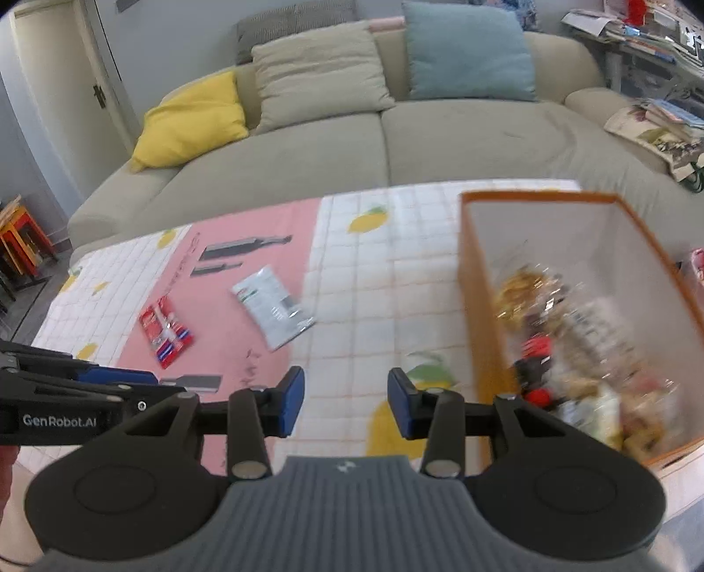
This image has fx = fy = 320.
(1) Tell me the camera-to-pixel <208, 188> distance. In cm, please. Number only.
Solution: 74.0
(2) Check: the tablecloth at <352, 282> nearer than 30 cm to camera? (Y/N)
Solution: N
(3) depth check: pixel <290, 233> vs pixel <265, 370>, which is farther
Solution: pixel <290, 233>
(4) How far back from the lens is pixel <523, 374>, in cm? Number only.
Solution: 25.5
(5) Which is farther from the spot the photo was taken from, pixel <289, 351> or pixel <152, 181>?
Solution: pixel <152, 181>
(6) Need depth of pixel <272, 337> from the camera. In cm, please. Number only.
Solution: 37.9
